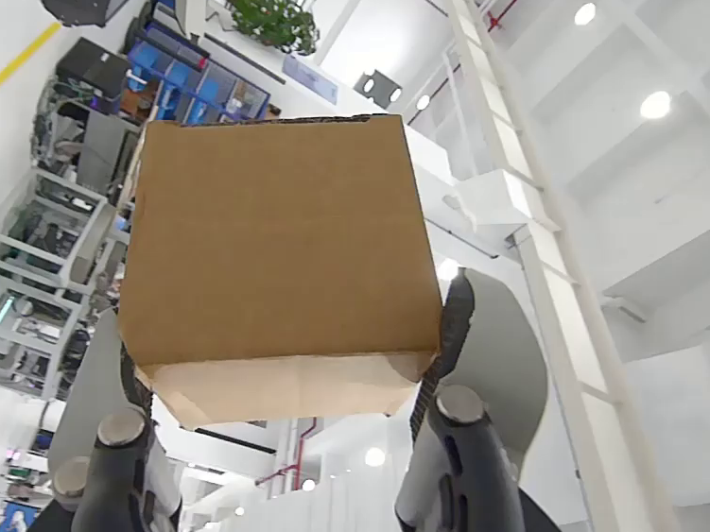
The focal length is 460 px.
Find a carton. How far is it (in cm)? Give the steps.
Location: (276, 241)
Opposite edges: (125, 276), (434, 267)
Size in the image = sqrt((434 - 125)^2 + (276 - 267)^2) = 309 px
Actual size ≈ 7.7 cm
Depth = focal length * actual size / size in the image = 460 * 7.7 / 309 = 11.5 cm
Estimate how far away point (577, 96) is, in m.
4.658
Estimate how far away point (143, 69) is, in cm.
436.0
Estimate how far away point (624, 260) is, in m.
3.859
